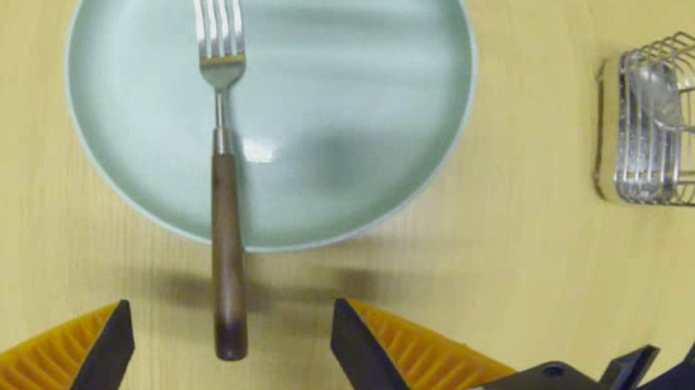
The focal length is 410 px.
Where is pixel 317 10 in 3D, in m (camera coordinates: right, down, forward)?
(-0.011, -0.105, 0.187)

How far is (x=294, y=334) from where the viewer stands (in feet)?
0.647

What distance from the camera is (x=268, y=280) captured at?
0.194 m

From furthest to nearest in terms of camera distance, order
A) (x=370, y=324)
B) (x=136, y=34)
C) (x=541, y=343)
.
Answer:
(x=541, y=343), (x=136, y=34), (x=370, y=324)

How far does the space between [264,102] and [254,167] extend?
36 millimetres

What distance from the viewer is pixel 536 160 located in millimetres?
213

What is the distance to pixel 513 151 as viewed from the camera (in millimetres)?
210

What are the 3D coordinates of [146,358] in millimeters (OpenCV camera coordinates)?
(-99, 108, 187)

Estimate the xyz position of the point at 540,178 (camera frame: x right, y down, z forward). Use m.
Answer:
(0.111, -0.006, 0.213)

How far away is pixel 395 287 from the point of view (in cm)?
20.3

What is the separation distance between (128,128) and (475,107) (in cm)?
17.8

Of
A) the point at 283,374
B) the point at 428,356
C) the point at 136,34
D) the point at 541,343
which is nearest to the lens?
the point at 428,356

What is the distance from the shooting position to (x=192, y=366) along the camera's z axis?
0.190 m

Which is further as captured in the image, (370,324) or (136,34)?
(136,34)

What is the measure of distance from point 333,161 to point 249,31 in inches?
3.35

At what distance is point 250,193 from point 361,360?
10.2 centimetres

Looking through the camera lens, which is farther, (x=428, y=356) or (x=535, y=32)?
(x=535, y=32)

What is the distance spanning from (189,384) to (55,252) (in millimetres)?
112

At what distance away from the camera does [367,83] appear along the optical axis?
0.631ft

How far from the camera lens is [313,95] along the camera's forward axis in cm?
19.0

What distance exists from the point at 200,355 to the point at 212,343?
1.1cm

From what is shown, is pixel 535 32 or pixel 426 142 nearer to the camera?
pixel 426 142

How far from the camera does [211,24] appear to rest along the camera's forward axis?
17.9 centimetres
